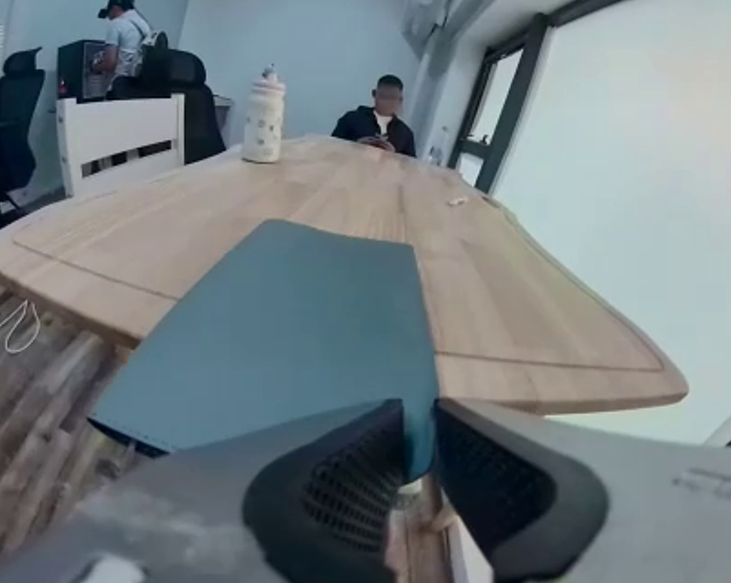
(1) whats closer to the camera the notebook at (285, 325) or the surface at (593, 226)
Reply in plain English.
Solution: The notebook at (285, 325) is nearer.
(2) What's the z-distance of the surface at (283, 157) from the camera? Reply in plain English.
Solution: Depth: 61.4 cm.
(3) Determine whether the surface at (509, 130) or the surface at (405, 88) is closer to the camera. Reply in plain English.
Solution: The surface at (509, 130) is nearer the lens.
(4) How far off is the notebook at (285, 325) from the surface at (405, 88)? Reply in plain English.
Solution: Somewhere around 345.0 cm.
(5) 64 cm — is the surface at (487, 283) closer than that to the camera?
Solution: yes
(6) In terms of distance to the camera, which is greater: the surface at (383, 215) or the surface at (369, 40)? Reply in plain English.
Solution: My answer is the surface at (369, 40).
